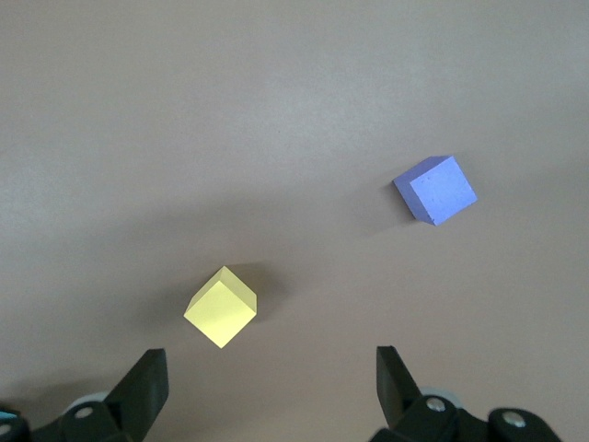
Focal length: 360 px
If I'm facing the camera, should I look to my left or right of the small blue matte foam cube located at <434, 188> to find the yellow cube located at <224, 306>? Right
Suppose you stand behind the camera facing the same way. Which shoulder, right or left, is the small blue matte foam cube located at <434, 188> farther from? Left
